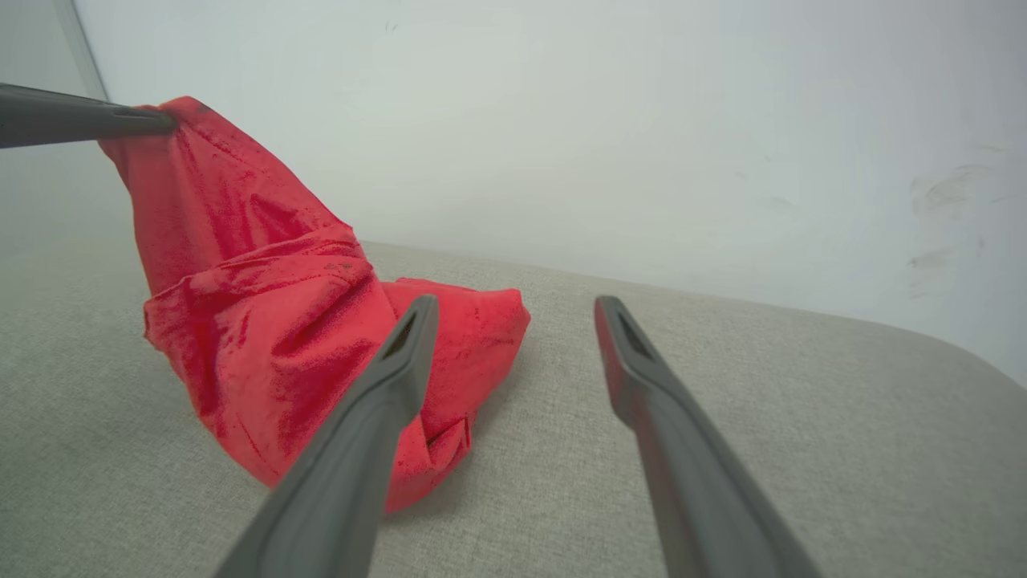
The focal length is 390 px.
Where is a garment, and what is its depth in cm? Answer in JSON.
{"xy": [265, 322], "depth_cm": 17.8}
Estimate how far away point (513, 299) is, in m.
0.249
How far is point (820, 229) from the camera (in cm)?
50.3
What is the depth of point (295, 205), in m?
0.229
